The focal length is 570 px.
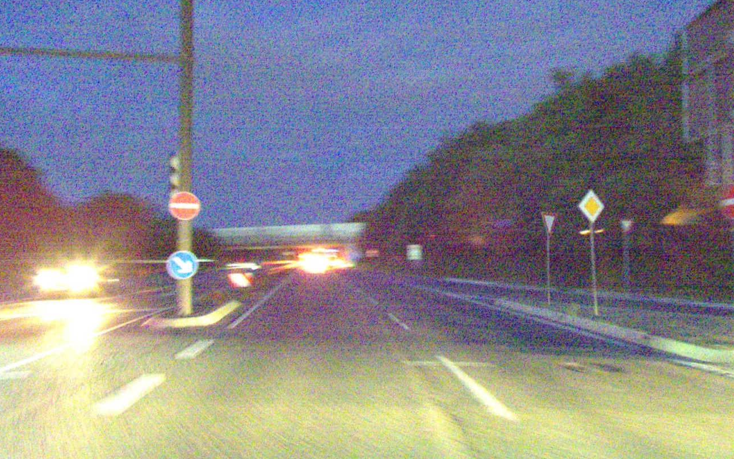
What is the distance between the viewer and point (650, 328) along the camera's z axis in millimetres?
11106

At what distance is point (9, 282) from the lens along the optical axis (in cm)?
3900

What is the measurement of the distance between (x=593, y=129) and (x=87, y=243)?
5191 centimetres

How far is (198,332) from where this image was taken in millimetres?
11353

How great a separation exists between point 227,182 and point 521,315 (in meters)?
8.61

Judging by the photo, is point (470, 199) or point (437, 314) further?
point (470, 199)

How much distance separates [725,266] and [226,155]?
21915 mm

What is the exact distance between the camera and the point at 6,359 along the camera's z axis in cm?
872

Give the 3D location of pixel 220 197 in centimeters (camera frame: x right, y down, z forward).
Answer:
(-323, -69, 1281)

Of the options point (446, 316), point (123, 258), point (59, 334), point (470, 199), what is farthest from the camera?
point (123, 258)

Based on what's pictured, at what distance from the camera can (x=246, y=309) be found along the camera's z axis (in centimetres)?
1649

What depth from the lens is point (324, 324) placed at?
509 inches

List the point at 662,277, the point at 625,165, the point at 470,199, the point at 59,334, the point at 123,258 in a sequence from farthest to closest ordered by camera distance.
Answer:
1. the point at 123,258
2. the point at 470,199
3. the point at 625,165
4. the point at 662,277
5. the point at 59,334

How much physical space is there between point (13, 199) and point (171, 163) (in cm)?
4067

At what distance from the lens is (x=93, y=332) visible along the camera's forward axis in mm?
11797

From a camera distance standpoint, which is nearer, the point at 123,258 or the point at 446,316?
the point at 446,316

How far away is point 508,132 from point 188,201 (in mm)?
57172

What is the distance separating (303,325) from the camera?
41.4 ft

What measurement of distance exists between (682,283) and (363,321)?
18477mm

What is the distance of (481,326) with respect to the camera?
41.9 feet

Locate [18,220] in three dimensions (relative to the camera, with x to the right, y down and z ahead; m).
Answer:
(-26.90, -0.65, 45.44)

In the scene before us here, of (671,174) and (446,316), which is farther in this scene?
(671,174)

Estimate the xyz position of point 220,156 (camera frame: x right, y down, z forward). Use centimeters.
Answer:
(-324, -157, 1282)
